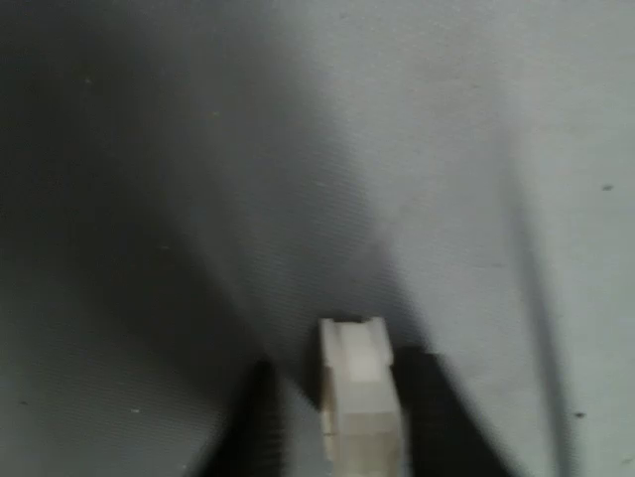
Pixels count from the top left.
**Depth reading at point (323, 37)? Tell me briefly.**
Along the camera's viewing axis, point (323, 37) is 9.6cm out.

